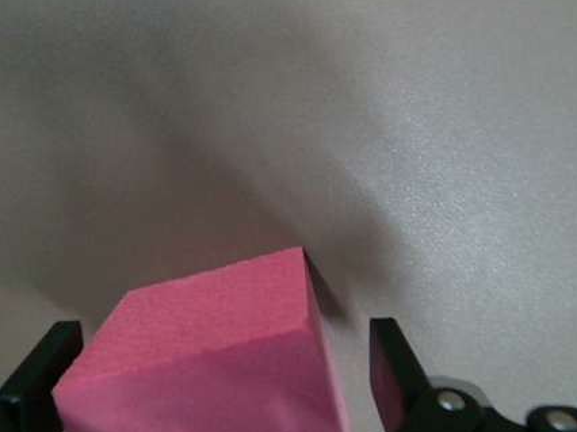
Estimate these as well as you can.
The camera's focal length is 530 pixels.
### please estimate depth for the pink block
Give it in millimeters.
Seen from the camera, the pink block lies at a depth of 106 mm.

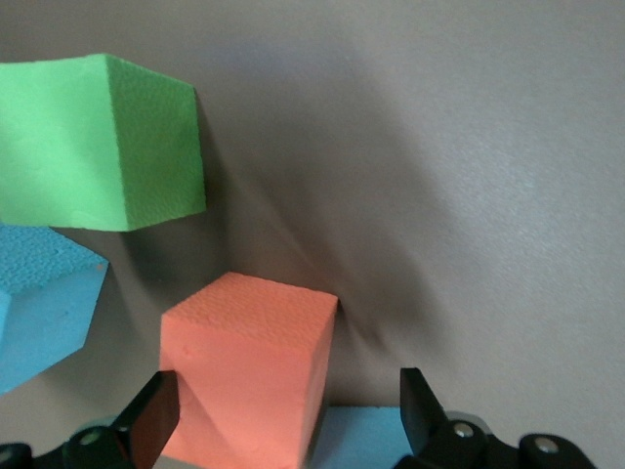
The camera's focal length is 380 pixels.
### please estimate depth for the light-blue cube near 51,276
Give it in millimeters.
Seen from the camera, the light-blue cube near 51,276 lies at a depth of 175 mm.

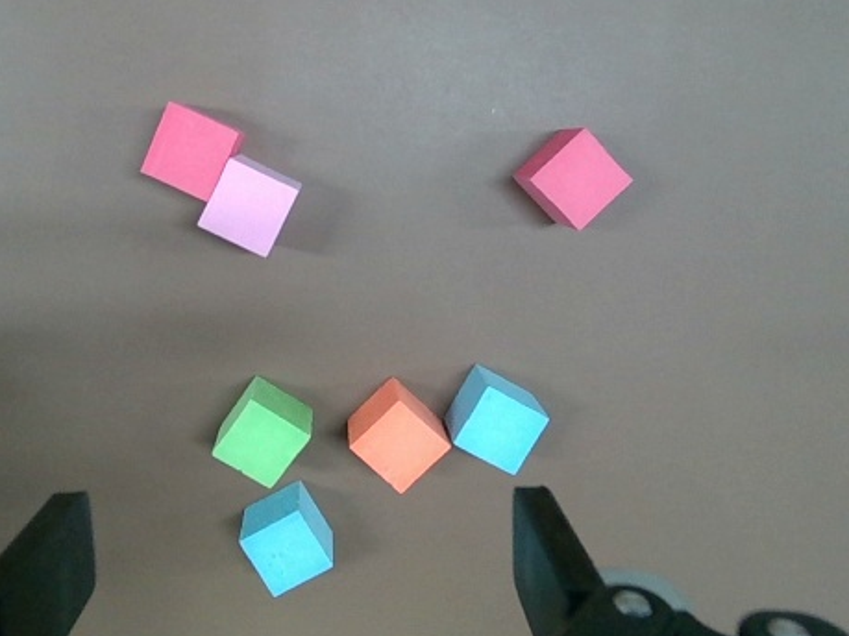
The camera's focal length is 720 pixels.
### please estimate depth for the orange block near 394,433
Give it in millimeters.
Seen from the camera, the orange block near 394,433 lies at a depth of 592 mm.

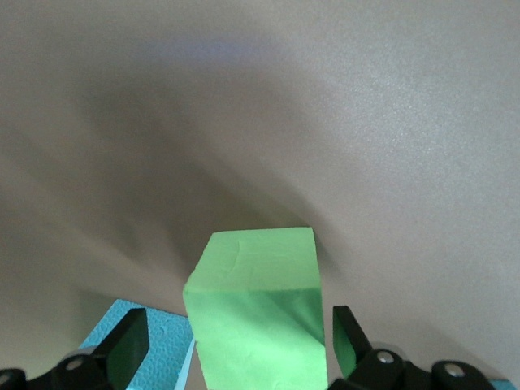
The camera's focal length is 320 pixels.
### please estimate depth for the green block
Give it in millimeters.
Seen from the camera, the green block lies at a depth of 125 mm.

